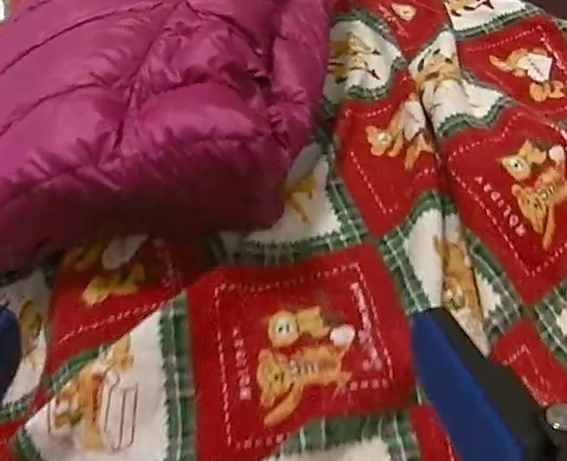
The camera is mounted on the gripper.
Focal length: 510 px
Prompt: Compare the depth of pixel (80, 268) and pixel (330, 111). Which is farther?
Response: pixel (330, 111)

Prompt: At what distance from the camera does pixel (509, 73) appear (cm)?
Response: 30.4 centimetres

Prompt: Pick the nearer of pixel (528, 375) and pixel (160, 217).
Response: pixel (528, 375)

Prompt: What's the camera's distance to pixel (491, 173) (cm)?
Response: 22.6 centimetres

